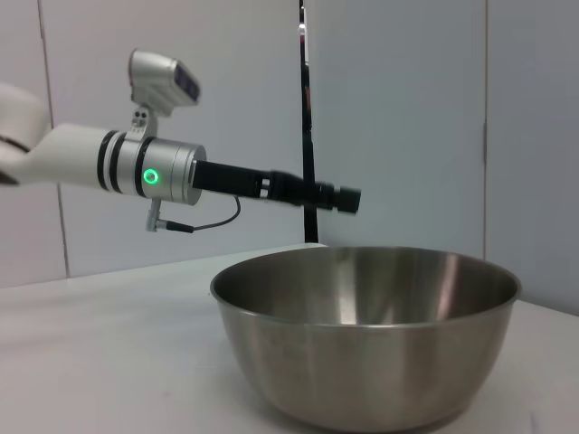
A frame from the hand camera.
Which one is more in the foreground, the spot at <343, 341> or the spot at <233, 155>?
Answer:
Should be the spot at <343, 341>.
distance from camera to the spot at <54, 152>?
Answer:
0.486 m from the camera.
Which of the two, the spot at <11, 326> or the spot at <380, 371>, is further from the camera?
Answer:
The spot at <11, 326>, I'd say.
Distance between the spot at <233, 155> and the spot at <105, 112> please
Answer:
I'd say 0.215 m.
From the spot at <54, 152>, how far is the spot at <343, 341>?
Answer:
They're about 0.318 m apart.
Q: distance between the spot at <380, 371> and the spot at <11, 326>?
Answer:
About 0.477 m, straight-line.
From this vantage point, how far off is the spot at <62, 27>?
Answer:
Looks like 0.772 m.
How far away does the spot at <105, 112> sit from the point where this was shot?
Answer:
I'd say 0.817 m.
